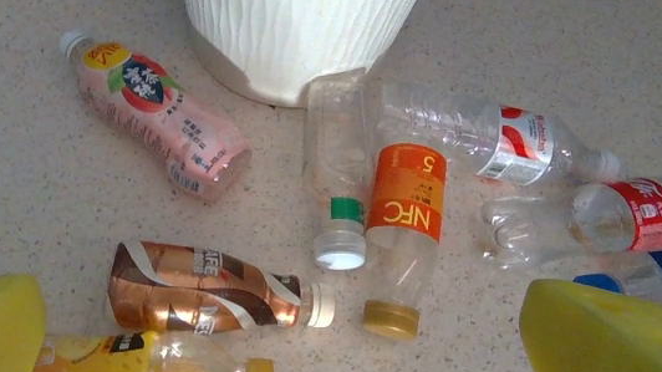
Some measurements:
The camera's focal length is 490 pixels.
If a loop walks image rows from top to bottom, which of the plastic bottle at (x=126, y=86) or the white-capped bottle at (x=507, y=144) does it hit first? the plastic bottle
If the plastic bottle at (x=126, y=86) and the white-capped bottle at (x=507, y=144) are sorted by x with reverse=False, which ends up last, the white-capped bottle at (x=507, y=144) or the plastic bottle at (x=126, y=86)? the white-capped bottle
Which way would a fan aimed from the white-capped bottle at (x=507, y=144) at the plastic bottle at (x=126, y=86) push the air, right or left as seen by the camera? left
